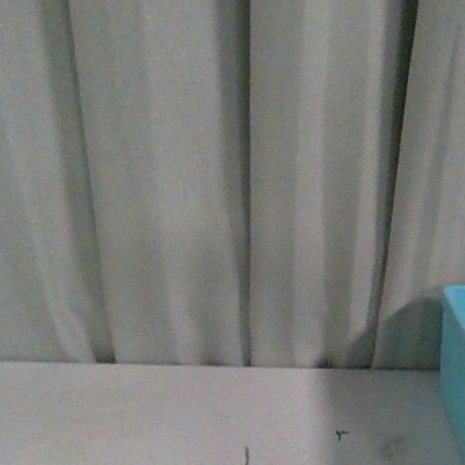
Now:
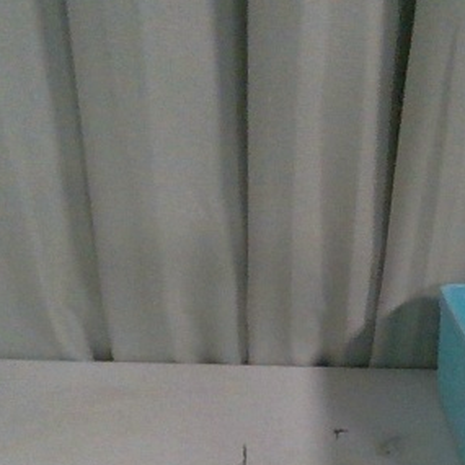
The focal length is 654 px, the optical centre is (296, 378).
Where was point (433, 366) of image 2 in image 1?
[435, 368]
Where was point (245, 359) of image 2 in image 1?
[247, 361]
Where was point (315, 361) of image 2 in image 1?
[317, 363]
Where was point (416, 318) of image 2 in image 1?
[418, 320]
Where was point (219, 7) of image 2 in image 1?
[222, 8]
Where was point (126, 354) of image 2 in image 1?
[128, 356]
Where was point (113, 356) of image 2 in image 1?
[115, 358]
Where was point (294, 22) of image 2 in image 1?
[297, 23]
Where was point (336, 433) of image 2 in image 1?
[339, 434]
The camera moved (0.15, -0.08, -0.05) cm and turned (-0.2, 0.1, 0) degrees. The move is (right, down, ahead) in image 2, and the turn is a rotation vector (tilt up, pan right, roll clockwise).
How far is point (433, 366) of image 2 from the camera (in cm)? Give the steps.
Match in image 1: (435, 368)
Lens distortion: small
With the camera's turn undone = (435, 368) rotated by (0.2, -0.1, 0) degrees = (434, 366)
Disparity in x = 434 − 433 = 1 px, too small to triangulate
Depth by eye ≈ 64.2 cm
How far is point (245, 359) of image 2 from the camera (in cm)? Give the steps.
Match in image 1: (247, 361)
Lens distortion: small
With the camera's turn undone = (247, 361) rotated by (0.2, -0.1, 0) degrees = (246, 359)
Disparity in x = 246 − 245 = 1 px, too small to triangulate
Depth by eye ≈ 64.6 cm
